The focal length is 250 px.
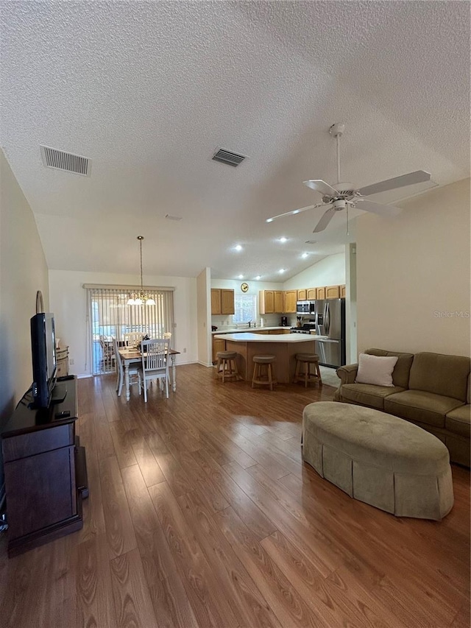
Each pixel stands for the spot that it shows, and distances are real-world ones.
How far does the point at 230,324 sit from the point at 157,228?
446cm

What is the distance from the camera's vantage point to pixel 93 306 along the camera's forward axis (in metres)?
6.14

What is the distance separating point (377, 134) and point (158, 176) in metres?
2.29

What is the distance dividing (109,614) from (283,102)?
133 inches

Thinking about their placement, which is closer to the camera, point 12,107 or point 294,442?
point 12,107

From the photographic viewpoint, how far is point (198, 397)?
4328mm

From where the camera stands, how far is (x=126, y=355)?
438 cm

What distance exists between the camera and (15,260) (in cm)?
249

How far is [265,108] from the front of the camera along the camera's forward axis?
206cm

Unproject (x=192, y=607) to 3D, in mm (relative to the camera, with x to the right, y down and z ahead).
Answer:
(-211, 1441, 1245)

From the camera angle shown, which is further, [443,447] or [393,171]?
[393,171]

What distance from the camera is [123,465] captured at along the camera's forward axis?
7.99 feet

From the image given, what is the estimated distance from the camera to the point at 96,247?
199 inches

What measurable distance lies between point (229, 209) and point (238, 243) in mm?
1703

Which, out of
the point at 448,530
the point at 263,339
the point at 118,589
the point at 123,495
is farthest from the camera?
the point at 263,339

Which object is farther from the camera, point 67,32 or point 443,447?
point 443,447

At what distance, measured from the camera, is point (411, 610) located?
3.98ft

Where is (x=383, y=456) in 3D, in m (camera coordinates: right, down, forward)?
(1.05, 1.01, 1.80)

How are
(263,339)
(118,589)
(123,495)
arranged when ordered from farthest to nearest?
(263,339) → (123,495) → (118,589)

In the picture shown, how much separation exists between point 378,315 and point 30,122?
15.4 ft

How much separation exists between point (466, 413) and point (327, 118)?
2.96 m

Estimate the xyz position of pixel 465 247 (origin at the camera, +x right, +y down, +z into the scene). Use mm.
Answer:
(2785, -811, 3072)

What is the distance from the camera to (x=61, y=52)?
5.10ft
